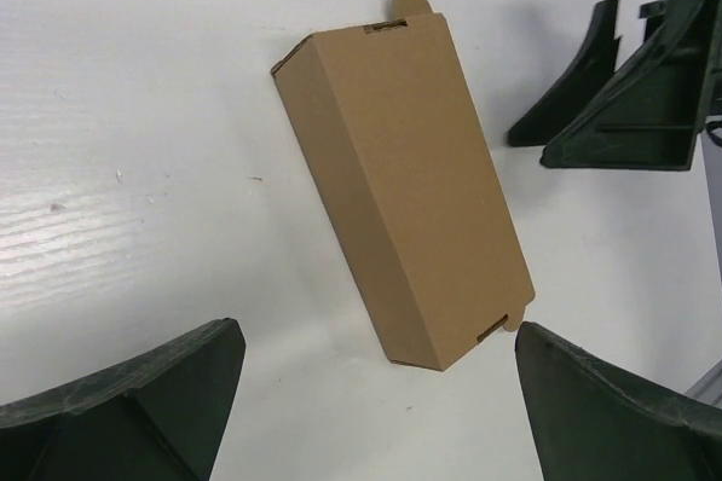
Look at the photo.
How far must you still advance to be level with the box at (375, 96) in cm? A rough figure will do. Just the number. 14
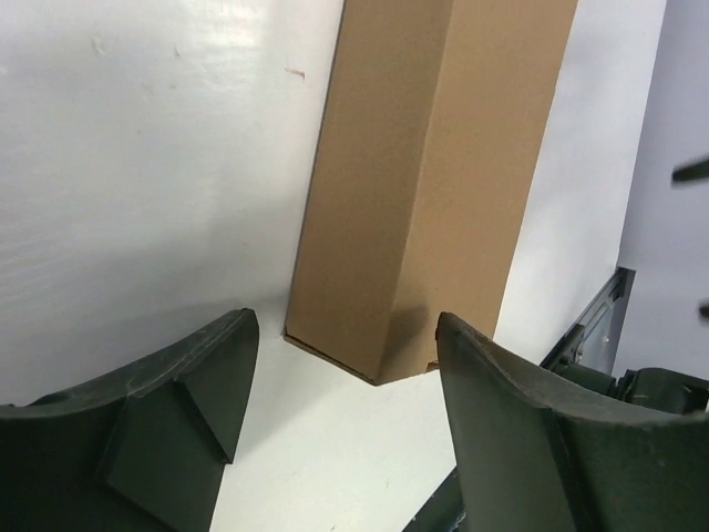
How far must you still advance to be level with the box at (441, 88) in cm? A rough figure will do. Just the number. 4
